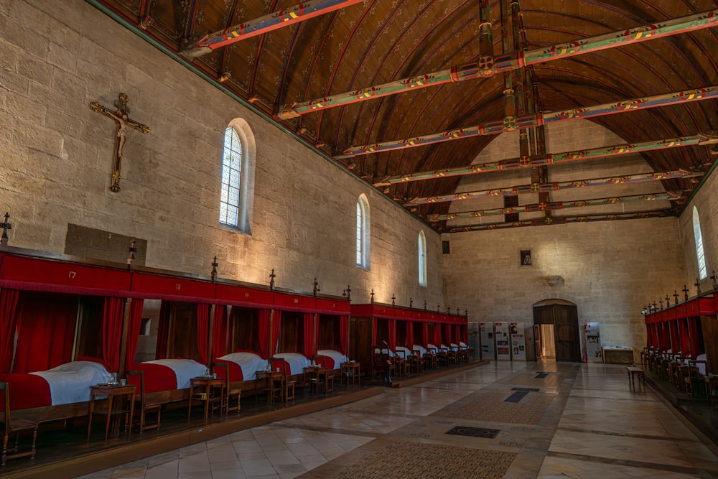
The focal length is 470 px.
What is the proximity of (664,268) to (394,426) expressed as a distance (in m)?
18.8

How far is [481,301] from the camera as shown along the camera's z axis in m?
23.5

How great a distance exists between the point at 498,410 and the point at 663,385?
18.2ft

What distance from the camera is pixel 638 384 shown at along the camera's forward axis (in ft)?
40.7

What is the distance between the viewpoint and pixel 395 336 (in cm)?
1402

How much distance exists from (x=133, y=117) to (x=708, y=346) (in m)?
11.9

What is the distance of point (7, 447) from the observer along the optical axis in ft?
14.9

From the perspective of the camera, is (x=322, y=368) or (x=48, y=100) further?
(x=322, y=368)

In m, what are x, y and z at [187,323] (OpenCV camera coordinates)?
(-2.93, 1.43, 7.94)

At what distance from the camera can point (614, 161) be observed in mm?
21891

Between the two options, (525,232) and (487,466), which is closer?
(487,466)

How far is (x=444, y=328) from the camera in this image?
66.7 ft

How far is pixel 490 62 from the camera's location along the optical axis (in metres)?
9.67

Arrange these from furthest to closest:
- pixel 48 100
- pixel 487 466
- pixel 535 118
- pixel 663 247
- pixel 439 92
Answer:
1. pixel 663 247
2. pixel 439 92
3. pixel 535 118
4. pixel 48 100
5. pixel 487 466

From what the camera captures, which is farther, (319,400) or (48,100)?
(319,400)

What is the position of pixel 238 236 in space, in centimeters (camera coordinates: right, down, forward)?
(-268, -6, 1037)

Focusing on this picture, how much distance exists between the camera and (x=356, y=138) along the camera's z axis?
15398 mm

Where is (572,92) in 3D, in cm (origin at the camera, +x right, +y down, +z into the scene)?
(882, -608, 1922)

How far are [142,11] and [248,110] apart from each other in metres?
3.19

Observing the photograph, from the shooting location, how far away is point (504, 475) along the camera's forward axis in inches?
180

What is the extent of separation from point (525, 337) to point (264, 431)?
18.5m

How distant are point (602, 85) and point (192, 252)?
16.2 m

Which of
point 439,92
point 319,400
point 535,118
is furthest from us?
point 439,92
